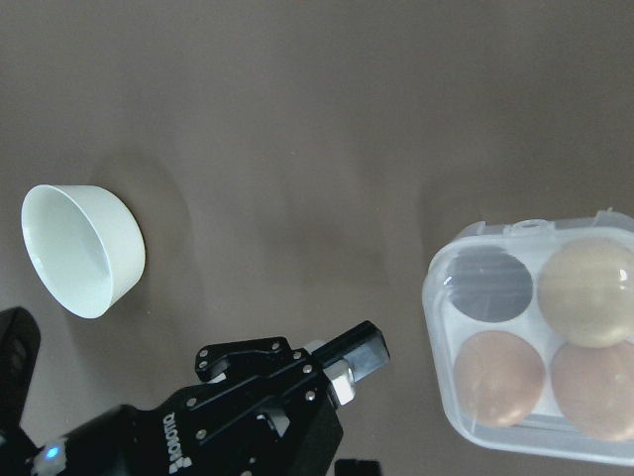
1. Give me the range from the camera to point [520, 70]. A rough figure will do.
Looks like 22 centimeters.
2. what is distance of point [47, 192] to the camera
A rough figure will do.
It's about 39 centimeters away.
3. What's the distance from my viewpoint to point [281, 190]? A rough figure will do.
Roughly 31 centimeters.
